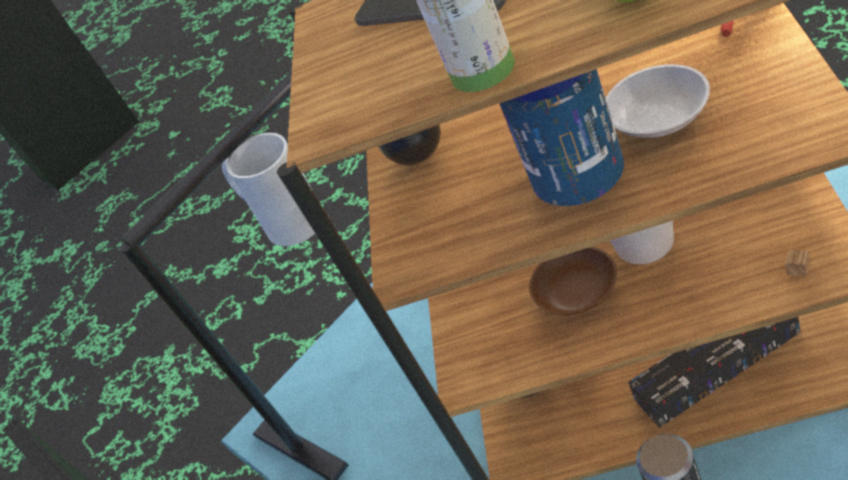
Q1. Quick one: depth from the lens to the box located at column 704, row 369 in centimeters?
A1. Looks like 103.7 centimeters.

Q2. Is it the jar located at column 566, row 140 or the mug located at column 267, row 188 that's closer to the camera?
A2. The jar is in front.

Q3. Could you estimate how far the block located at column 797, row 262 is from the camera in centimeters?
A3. Roughly 90.2 centimeters.

